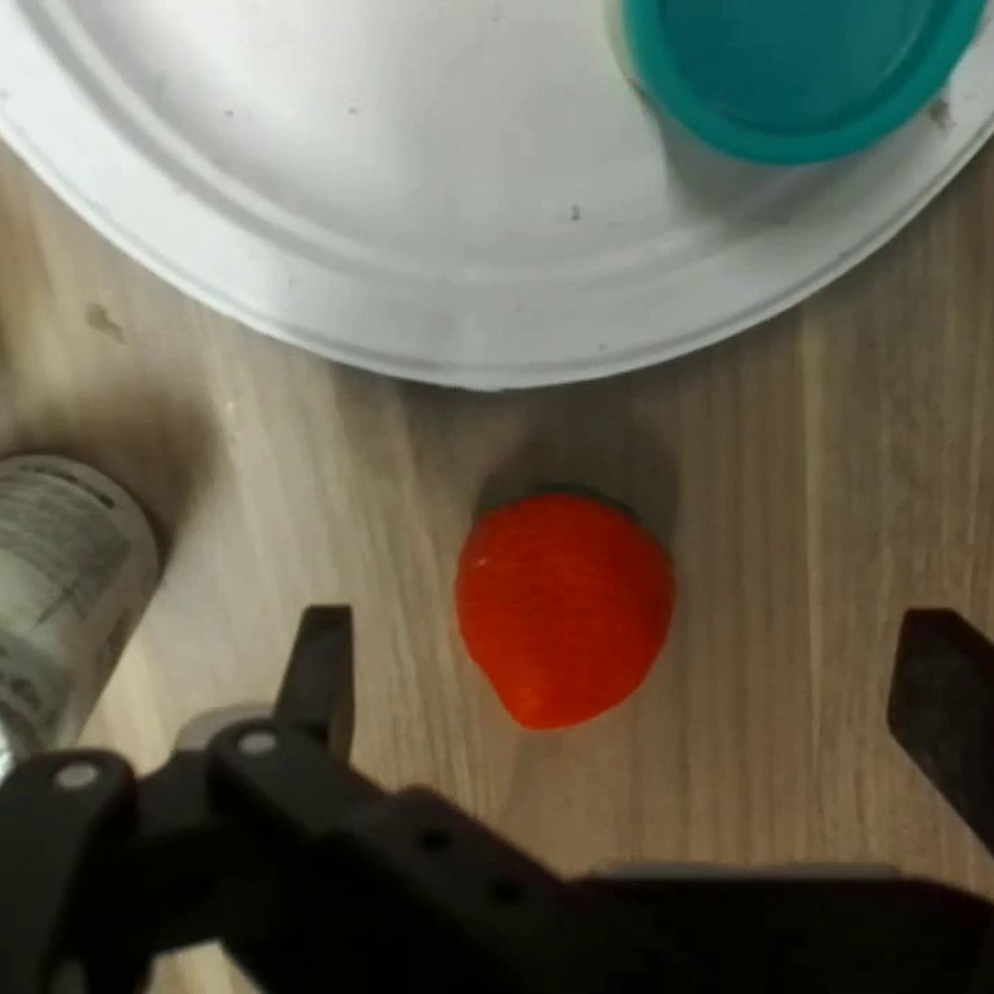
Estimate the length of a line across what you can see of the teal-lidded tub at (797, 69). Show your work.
Real span: about 4.3 cm
Edge pixels: (638, 83), (946, 83)
Span in the image = 946 - 638 = 308 px
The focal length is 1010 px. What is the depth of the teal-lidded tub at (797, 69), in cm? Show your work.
Depth = focal length * real span / span in the image = 1010 * 4.3 / 308 = 14.1 cm
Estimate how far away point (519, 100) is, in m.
0.19
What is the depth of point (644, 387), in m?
0.21
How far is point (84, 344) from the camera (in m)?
0.21
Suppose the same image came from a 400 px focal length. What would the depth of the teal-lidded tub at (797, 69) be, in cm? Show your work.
Depth = focal length * real span / span in the image = 400 * 4.3 / 308 = 5.6 cm
